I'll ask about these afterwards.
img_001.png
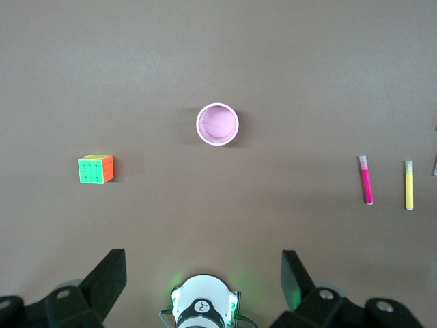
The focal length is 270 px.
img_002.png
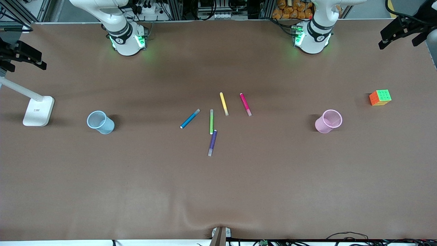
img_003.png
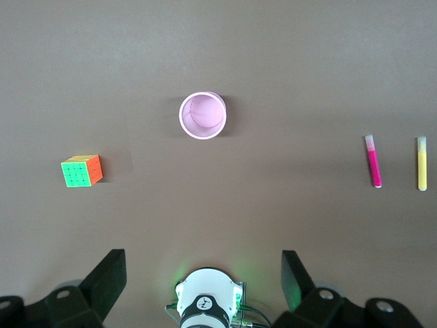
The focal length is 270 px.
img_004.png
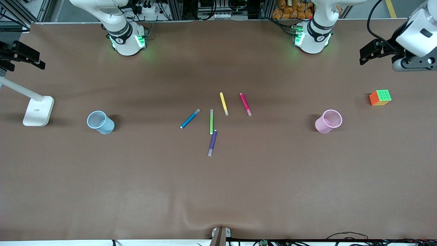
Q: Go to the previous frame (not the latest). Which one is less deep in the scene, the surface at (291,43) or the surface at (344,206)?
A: The surface at (291,43)
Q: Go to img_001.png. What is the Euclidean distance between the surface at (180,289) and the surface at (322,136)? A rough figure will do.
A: 0.56 m
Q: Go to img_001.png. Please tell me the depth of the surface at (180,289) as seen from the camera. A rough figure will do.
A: 0.74 m
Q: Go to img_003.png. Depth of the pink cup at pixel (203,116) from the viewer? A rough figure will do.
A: 0.59 m
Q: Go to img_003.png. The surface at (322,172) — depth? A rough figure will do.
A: 0.63 m
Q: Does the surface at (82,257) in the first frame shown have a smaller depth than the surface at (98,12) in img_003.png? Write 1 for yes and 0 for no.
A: 0
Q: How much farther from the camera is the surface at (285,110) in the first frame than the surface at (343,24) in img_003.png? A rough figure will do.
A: 0.12 m
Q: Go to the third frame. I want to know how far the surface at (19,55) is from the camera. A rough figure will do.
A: 0.57 m
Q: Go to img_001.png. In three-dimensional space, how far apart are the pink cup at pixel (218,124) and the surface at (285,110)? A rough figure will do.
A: 0.17 m
